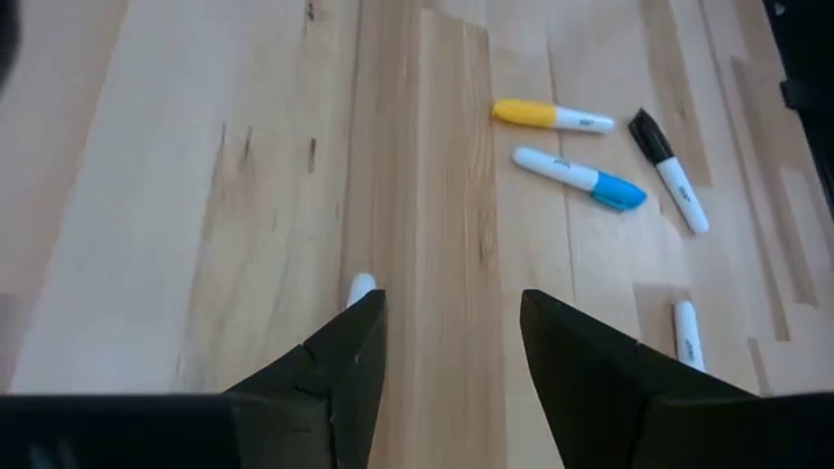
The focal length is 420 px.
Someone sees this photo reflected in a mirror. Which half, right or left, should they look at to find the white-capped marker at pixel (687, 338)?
left

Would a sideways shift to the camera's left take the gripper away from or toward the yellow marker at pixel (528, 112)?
away from

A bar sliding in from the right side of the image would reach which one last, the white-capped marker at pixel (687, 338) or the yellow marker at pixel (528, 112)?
the yellow marker

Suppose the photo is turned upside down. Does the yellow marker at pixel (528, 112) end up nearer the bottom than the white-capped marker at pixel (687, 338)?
yes

